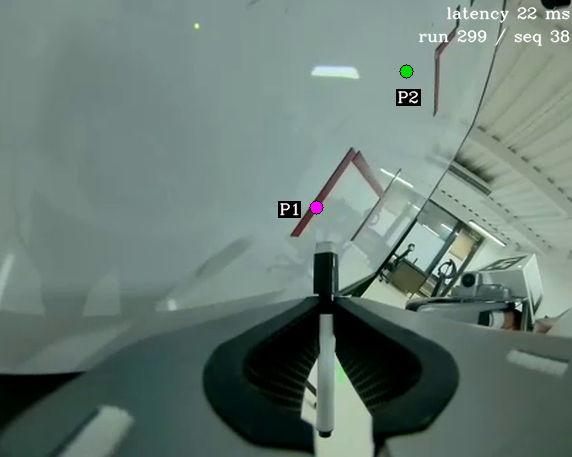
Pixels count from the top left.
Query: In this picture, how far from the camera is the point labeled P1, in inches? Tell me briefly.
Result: About 6.0 in from the camera.
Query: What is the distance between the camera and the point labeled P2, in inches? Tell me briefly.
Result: About 4.2 in from the camera.
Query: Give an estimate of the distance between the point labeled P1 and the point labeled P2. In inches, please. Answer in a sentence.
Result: It comes to 5.3 in.
